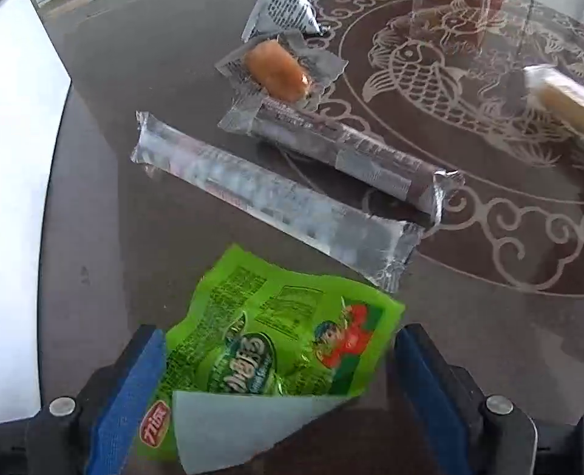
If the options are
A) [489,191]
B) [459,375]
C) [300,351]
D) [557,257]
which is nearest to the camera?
[459,375]

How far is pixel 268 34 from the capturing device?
23.6 centimetres

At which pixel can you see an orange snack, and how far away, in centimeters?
(276, 73), 19.5 centimeters

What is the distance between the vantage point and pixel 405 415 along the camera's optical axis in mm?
118

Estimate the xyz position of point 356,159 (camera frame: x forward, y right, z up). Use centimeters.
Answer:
(15.7, 2.8, 3.3)

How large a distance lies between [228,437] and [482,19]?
34.6cm

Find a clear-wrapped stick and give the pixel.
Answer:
(273, 196)

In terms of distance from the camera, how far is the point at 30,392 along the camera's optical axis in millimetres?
120

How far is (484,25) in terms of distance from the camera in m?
0.25

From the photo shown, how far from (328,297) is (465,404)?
0.201 ft

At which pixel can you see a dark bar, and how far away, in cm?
(346, 152), 15.8 cm

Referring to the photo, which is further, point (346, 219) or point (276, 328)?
point (346, 219)

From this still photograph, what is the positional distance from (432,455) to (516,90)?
8.59 inches

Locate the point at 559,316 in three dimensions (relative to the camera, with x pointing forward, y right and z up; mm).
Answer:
(127, 114, -34)

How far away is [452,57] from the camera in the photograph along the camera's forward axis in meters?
0.22

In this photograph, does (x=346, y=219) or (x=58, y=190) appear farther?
(x=58, y=190)

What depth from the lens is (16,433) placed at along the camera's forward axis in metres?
0.06

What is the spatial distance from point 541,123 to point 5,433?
0.28 meters

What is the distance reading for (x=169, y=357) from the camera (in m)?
0.12

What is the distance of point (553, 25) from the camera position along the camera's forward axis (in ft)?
0.83
